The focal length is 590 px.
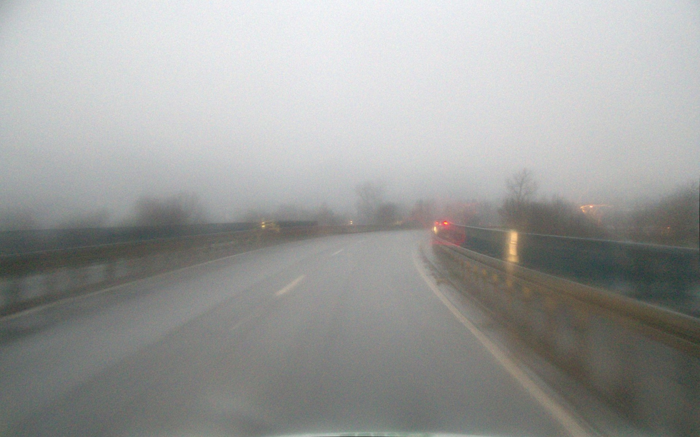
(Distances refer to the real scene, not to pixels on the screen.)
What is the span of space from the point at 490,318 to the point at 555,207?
8.20ft

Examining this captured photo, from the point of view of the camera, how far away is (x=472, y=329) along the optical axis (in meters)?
8.60

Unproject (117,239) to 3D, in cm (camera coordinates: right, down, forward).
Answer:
(-689, 69, 1702)

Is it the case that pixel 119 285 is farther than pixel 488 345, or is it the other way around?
pixel 119 285

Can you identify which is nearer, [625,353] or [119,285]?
[625,353]

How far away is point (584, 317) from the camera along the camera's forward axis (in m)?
7.90

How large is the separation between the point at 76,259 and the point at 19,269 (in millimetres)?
2052

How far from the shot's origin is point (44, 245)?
13.3 m

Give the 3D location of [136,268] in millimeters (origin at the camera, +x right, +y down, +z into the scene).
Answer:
(-5948, 1397, 15934)

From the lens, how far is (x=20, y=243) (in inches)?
489

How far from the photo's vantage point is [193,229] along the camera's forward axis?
77.6ft

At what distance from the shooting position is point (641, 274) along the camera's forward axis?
8.27 meters

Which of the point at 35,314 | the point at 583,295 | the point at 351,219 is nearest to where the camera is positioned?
the point at 583,295

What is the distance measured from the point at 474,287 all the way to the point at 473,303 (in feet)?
2.04

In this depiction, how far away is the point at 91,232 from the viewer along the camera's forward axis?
15.5 metres

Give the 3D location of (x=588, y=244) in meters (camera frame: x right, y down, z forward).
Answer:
(4.05, 0.50, 10.25)

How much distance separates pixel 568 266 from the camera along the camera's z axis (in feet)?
37.1

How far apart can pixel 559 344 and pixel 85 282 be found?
10.7 metres

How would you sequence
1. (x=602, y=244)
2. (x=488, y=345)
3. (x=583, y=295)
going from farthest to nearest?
(x=602, y=244) > (x=488, y=345) > (x=583, y=295)

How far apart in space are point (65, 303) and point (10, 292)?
50.7 inches

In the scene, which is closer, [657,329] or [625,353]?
[657,329]

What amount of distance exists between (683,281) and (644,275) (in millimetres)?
1023

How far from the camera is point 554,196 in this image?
10.4 meters
